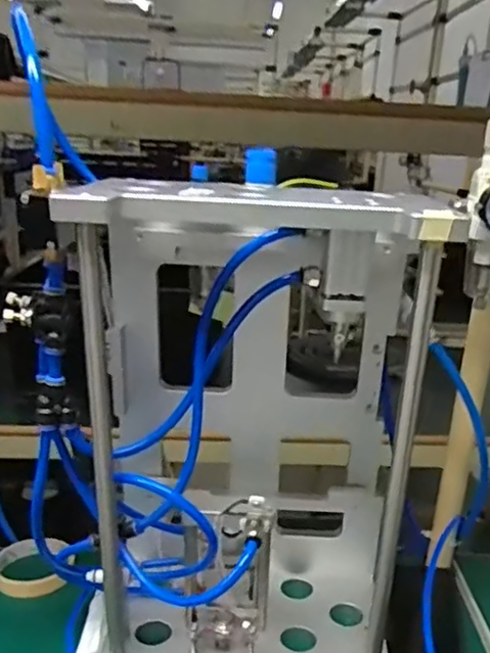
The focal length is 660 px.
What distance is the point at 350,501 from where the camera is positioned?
0.640 m

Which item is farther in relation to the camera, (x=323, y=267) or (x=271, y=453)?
(x=271, y=453)

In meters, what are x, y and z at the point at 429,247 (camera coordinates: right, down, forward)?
(0.123, -0.050, 0.445)

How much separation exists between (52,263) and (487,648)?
51.7 cm

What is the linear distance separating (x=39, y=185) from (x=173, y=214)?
89 mm

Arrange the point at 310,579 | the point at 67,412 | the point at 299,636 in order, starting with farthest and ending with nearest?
the point at 310,579, the point at 299,636, the point at 67,412

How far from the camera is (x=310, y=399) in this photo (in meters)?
0.623

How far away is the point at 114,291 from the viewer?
603 millimetres

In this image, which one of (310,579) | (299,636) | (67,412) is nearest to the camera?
(67,412)

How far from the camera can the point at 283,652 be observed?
57.1cm

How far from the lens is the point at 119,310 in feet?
1.995

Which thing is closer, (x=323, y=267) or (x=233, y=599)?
(x=323, y=267)

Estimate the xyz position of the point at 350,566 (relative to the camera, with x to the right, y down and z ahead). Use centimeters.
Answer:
(11.6, 26.4, 68.3)

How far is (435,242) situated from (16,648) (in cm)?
50.7

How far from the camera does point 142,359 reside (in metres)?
0.621

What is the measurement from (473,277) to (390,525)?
0.238 metres

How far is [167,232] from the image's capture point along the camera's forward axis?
1.912 feet

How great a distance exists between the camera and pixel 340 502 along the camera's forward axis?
63.7 cm

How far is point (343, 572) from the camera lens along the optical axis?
67.8 cm

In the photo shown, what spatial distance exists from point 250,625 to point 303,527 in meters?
0.120

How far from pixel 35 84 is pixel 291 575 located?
50.3 cm

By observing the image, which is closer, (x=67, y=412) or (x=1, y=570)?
(x=67, y=412)

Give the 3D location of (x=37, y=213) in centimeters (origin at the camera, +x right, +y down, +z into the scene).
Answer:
(-13.1, -6.9, 44.5)
